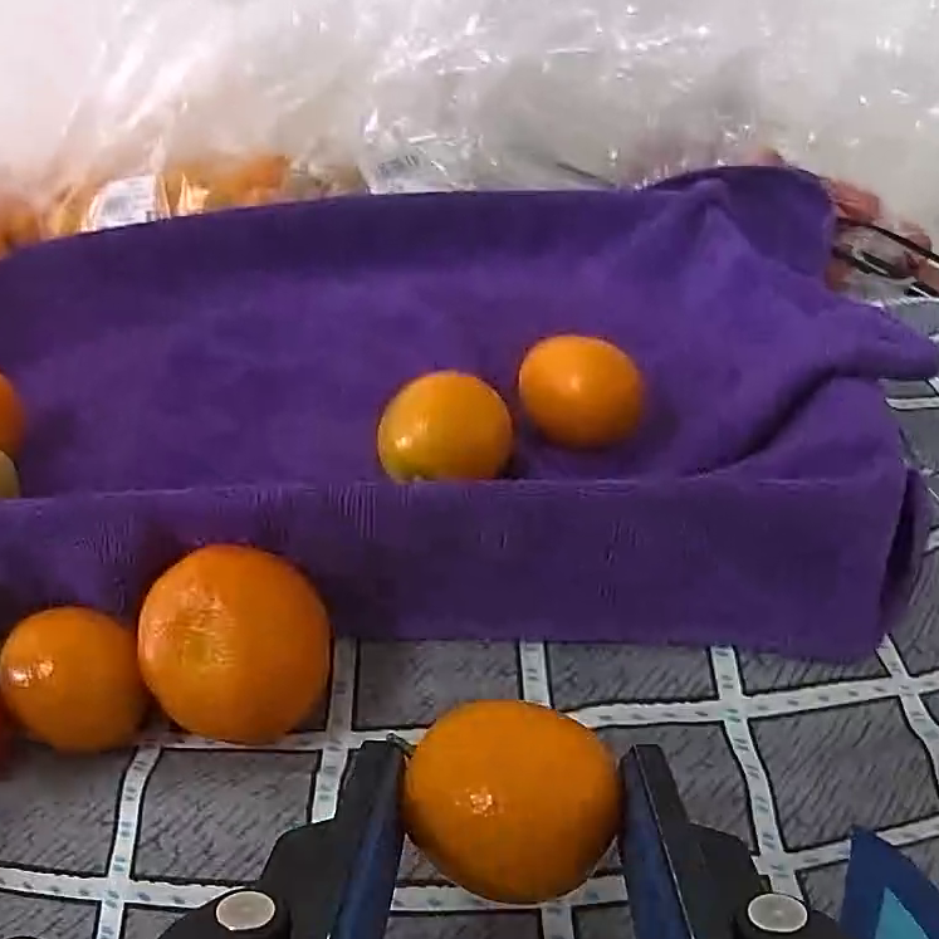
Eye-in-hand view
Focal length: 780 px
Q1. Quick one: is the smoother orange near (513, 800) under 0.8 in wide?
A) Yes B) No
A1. B) No

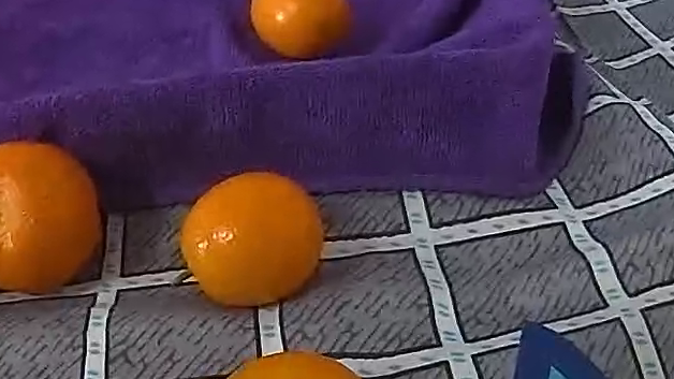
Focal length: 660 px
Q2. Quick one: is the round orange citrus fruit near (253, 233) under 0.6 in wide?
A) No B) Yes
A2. A) No

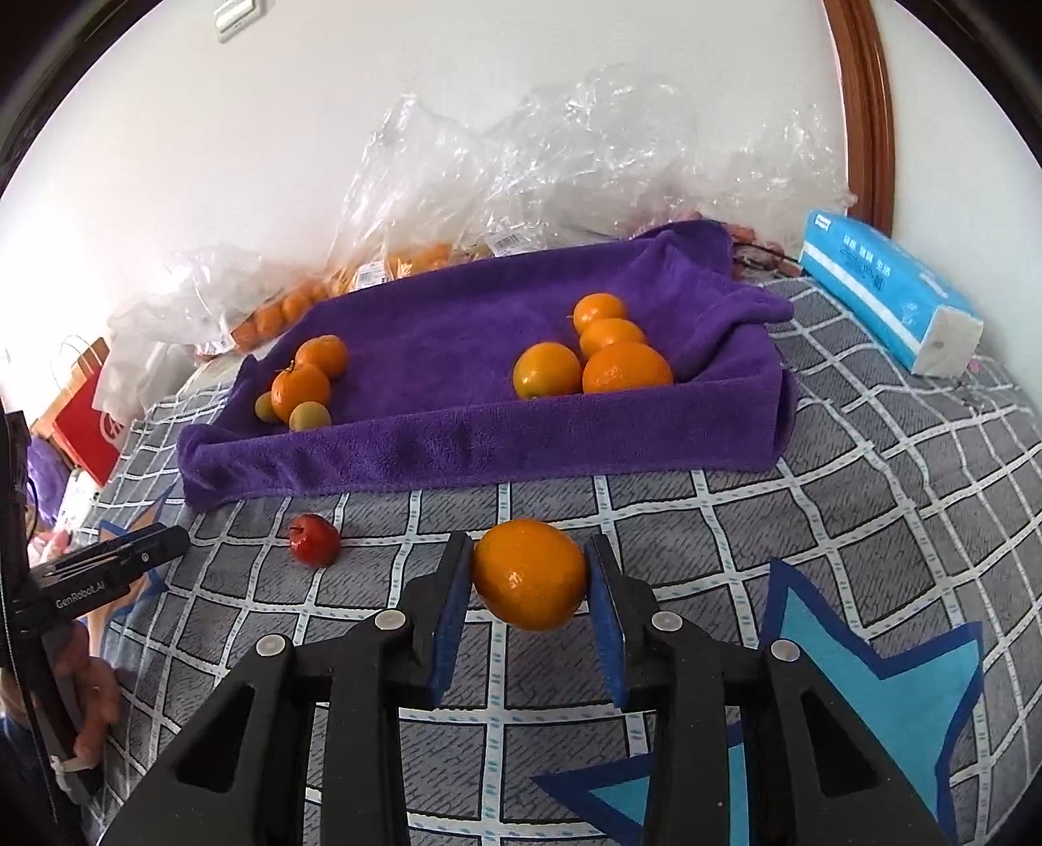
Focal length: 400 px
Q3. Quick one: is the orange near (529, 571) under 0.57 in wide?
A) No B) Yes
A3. A) No

